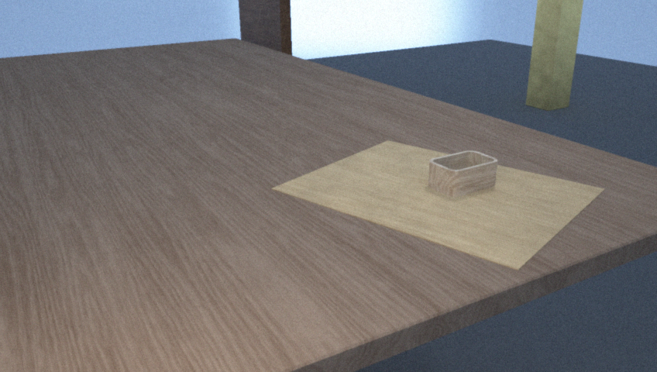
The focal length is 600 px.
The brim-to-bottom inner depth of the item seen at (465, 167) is 3.1 cm.
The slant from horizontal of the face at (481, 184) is 90 degrees.
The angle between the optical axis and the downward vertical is 68 degrees.
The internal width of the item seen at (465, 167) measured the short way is 4.8 cm.
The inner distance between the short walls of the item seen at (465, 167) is 7.6 cm.
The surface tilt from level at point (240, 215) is 0 degrees.
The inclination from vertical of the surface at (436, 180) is 0 degrees.
